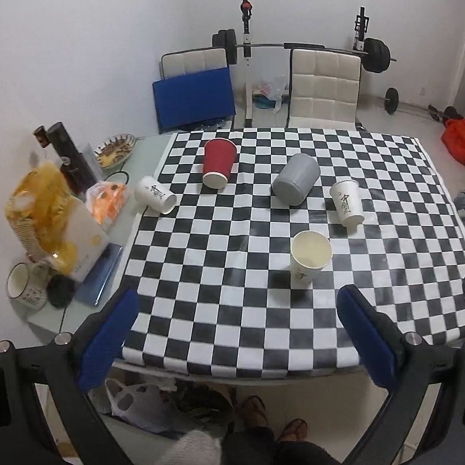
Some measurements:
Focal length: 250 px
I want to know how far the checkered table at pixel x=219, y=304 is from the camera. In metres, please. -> ~0.446 m
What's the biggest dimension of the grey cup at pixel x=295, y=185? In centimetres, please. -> ~12.7 cm
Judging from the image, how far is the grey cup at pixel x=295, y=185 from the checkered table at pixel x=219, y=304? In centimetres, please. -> ~28.7 cm
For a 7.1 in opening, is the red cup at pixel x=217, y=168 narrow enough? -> yes
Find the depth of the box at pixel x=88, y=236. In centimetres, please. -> ~47.1 cm
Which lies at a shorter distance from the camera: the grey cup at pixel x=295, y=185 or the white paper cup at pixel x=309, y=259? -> the white paper cup
